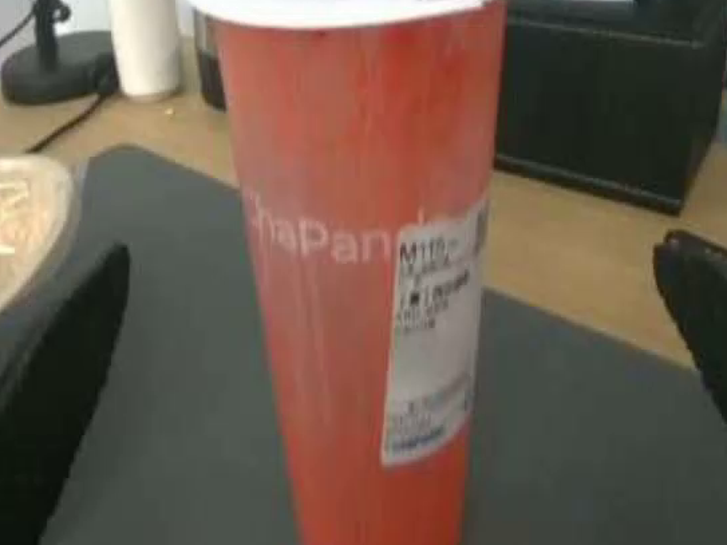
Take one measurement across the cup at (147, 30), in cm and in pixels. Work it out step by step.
Real size ~ 6.8 cm
Endpoints: (111, 35), (178, 26)
Apparent size = sqrt((178 - 111)**2 + (35 - 26)**2) = 68 px
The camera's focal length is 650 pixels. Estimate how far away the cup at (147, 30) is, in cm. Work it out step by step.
Distance from the camera = focal length * real size / apparent size = 650 * 6.8 / 68 = 65.0 cm
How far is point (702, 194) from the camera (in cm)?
45.3
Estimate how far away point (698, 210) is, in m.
0.434
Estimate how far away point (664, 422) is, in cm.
30.0
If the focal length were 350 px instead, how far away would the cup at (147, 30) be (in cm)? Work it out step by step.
Distance from the camera = focal length * real size / apparent size = 350 * 6.8 / 68 = 35.0 cm
